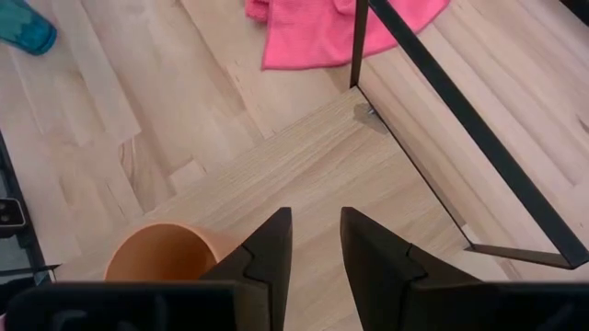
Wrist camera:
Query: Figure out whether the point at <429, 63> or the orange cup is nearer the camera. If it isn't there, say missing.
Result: The point at <429, 63>
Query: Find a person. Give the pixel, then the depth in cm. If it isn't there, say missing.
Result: missing
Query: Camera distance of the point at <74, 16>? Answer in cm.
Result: 47.0 cm
